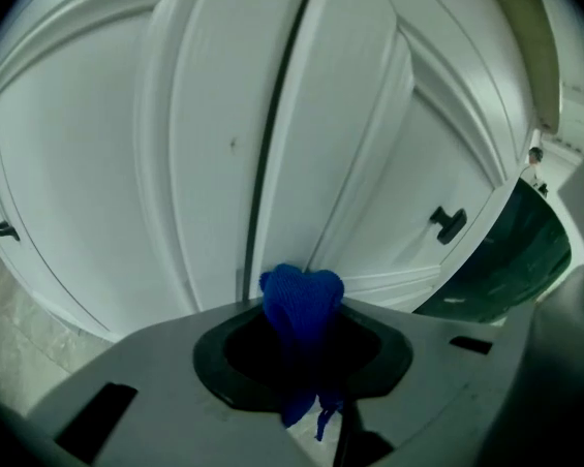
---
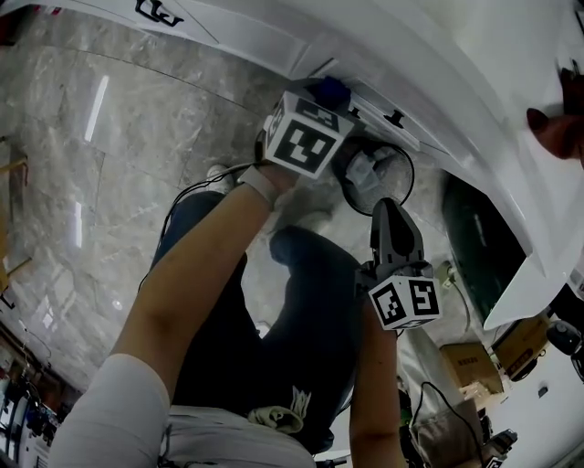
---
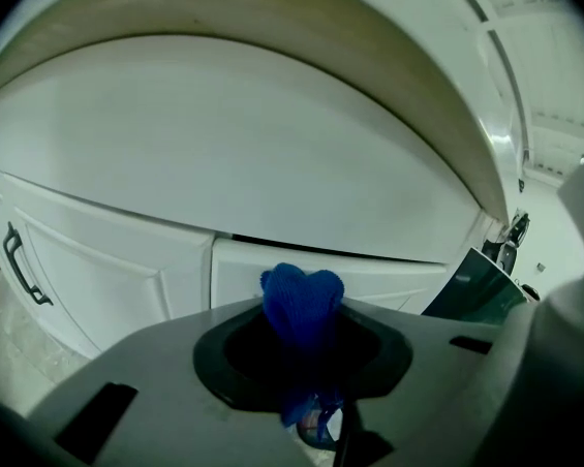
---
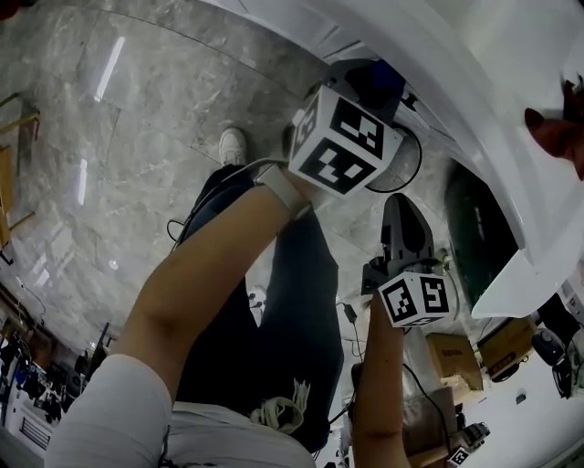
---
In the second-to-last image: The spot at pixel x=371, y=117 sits 6.3 cm from the camera.
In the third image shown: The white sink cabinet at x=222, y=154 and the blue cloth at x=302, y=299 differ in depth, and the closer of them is the white sink cabinet.
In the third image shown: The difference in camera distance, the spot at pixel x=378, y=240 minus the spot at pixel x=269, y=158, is 4.1 cm.
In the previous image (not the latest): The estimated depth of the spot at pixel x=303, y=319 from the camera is 8.4 cm.
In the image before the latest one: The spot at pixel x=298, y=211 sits 8.3 cm from the camera.
